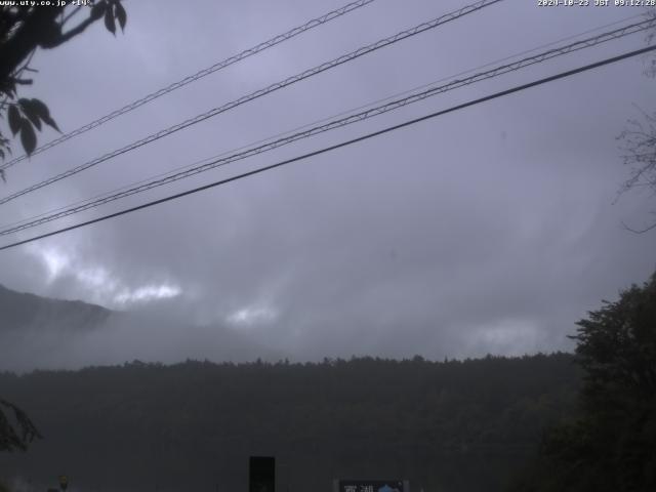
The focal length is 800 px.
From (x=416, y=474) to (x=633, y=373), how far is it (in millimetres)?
29771

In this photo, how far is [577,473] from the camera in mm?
22297

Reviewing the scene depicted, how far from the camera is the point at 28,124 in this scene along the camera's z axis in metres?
3.53

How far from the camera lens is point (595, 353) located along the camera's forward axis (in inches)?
1016

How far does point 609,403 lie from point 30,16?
69.5 feet

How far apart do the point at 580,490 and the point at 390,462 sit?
153 ft

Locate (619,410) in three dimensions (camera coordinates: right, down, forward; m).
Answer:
(7.66, 4.32, 21.02)

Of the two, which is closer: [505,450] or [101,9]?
[101,9]

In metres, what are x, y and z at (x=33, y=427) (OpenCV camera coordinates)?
(-5.17, 3.19, 14.05)

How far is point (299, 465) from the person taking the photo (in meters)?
61.7

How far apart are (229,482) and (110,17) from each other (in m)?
45.1

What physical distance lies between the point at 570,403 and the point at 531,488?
5001cm

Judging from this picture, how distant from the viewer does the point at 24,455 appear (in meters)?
71.8

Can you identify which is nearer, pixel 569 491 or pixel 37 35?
pixel 37 35

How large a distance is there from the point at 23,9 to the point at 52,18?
0.16 m

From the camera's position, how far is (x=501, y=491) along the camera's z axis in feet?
105

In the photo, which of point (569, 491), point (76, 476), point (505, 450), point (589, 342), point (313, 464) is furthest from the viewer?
point (505, 450)

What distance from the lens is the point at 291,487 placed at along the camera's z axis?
41.5 meters

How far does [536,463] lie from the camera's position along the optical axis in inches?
1101

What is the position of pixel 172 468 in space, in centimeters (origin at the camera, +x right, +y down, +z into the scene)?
(-1155, 1658, 5950)

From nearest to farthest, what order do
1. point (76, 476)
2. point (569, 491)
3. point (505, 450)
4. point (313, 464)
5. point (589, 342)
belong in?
point (569, 491) → point (589, 342) → point (76, 476) → point (313, 464) → point (505, 450)

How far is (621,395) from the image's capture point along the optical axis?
22312 mm
